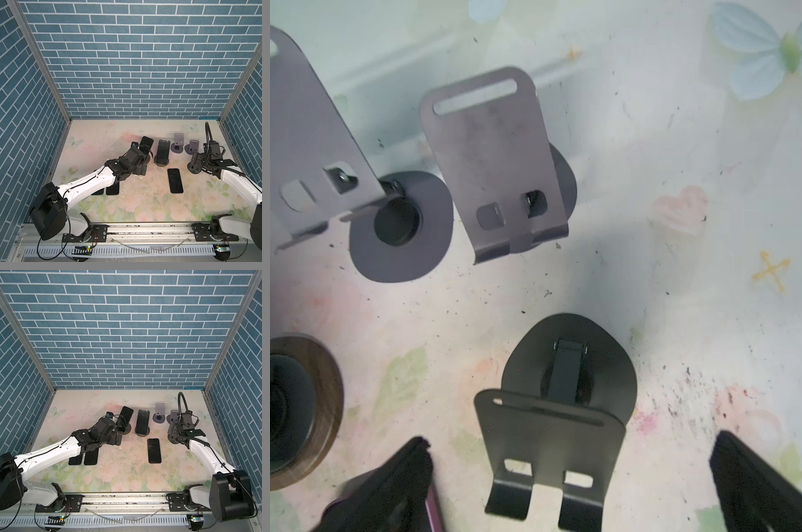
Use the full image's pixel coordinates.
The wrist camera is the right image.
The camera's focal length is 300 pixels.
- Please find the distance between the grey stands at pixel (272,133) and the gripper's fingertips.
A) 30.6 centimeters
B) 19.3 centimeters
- B
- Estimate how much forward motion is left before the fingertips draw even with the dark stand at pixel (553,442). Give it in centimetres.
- 2.1 centimeters.
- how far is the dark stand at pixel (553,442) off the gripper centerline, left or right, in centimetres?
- 0.4 centimeters left.
